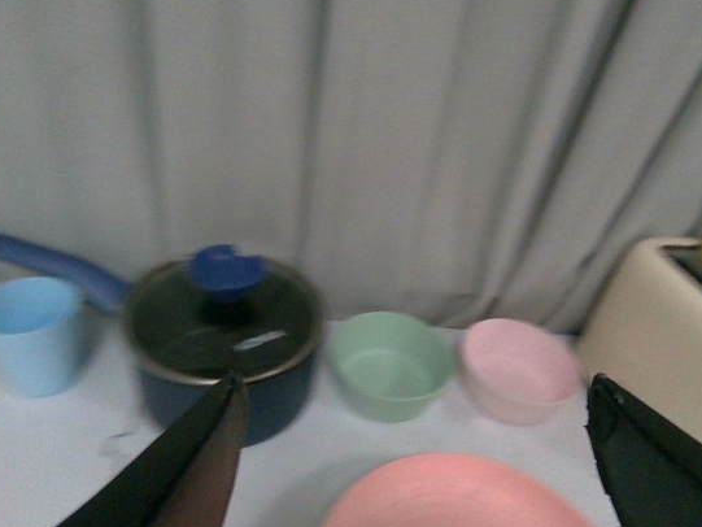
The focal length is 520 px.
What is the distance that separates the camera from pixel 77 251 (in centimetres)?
48.8

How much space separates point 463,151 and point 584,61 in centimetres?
11.7

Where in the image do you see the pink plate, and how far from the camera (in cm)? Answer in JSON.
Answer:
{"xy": [462, 521], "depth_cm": 39.7}

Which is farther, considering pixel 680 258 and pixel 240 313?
pixel 680 258

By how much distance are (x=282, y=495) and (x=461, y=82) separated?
358 millimetres

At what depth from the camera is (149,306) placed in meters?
0.43

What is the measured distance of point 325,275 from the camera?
523mm

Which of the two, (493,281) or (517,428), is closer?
(517,428)

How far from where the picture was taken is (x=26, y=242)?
469mm

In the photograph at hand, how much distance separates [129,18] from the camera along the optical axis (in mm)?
371

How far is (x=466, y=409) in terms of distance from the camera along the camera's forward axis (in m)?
0.51

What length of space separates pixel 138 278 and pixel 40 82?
19.4cm

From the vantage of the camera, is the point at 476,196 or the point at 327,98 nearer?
the point at 327,98

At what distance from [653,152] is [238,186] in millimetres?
373

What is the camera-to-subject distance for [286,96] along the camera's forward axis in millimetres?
404

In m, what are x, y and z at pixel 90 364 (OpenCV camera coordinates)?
(-0.245, 0.095, 0.487)

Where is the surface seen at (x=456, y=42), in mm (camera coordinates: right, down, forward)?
(78, -164, 383)

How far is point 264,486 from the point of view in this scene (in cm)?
41.0
